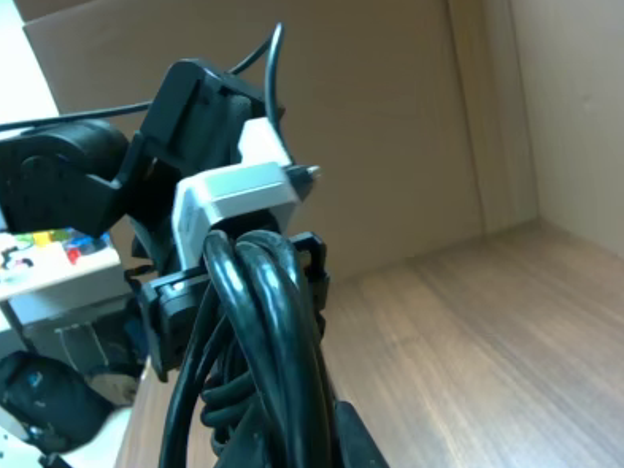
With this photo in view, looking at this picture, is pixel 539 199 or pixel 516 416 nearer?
pixel 516 416

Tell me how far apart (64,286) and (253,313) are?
2447 mm

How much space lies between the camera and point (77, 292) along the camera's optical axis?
227.7 cm

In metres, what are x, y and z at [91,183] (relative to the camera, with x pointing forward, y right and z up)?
(0.295, -0.127, 0.029)

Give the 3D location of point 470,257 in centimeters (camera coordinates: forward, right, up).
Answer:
(93.7, 28.9, -4.3)

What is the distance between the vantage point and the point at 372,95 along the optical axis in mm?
909

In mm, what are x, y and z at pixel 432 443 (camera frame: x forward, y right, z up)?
(565, 133, -231)

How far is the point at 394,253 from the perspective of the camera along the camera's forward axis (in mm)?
1002

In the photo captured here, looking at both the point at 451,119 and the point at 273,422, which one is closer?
the point at 273,422

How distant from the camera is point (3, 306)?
2257 millimetres

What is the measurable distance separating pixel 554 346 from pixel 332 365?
301mm

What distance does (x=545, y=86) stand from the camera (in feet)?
2.764

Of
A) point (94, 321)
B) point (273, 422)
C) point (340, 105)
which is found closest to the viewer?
point (273, 422)

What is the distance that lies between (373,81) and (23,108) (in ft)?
6.175

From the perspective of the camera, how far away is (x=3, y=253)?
2.131m

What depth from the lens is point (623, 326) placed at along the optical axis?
653 mm

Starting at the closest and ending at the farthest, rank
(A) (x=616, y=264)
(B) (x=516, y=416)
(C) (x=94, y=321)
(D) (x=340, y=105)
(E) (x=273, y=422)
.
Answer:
(E) (x=273, y=422)
(B) (x=516, y=416)
(A) (x=616, y=264)
(D) (x=340, y=105)
(C) (x=94, y=321)

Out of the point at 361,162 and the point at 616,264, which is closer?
the point at 616,264

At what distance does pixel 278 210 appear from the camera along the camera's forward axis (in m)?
0.224

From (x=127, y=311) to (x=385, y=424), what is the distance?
75.09 inches

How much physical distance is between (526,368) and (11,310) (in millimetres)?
2313

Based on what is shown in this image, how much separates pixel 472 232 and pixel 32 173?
853 millimetres

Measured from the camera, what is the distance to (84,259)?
6.643 feet
